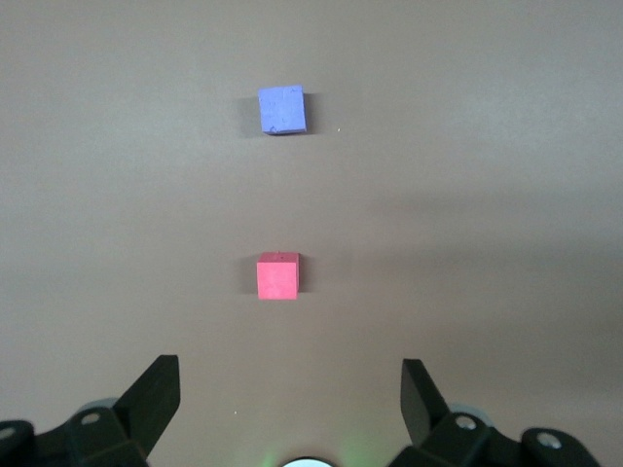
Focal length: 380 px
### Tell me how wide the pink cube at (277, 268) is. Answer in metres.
0.062

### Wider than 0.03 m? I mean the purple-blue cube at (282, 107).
yes

